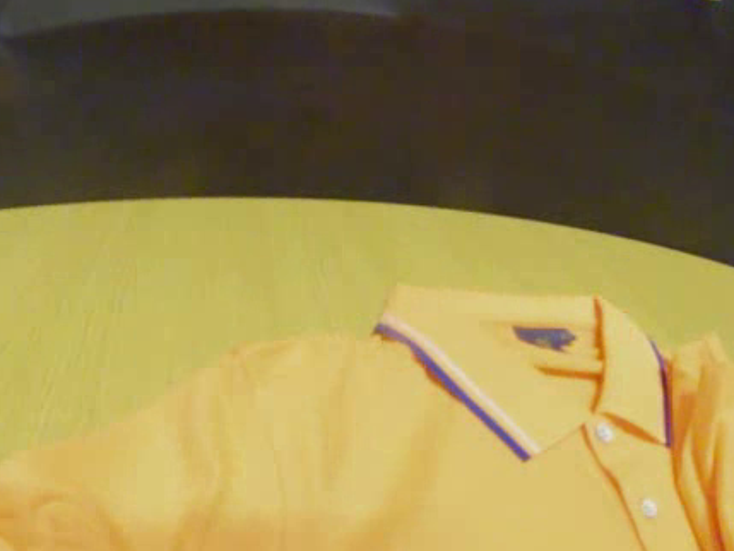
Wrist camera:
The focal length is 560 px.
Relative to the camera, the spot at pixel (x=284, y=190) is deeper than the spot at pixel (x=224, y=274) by 122 millimeters.
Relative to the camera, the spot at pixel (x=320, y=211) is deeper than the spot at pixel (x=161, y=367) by 195 millimeters.
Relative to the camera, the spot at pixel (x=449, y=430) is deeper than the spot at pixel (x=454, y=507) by 39 millimeters.
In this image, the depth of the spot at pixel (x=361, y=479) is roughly 194 millimeters.
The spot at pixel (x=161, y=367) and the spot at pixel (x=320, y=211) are 234 millimeters apart.
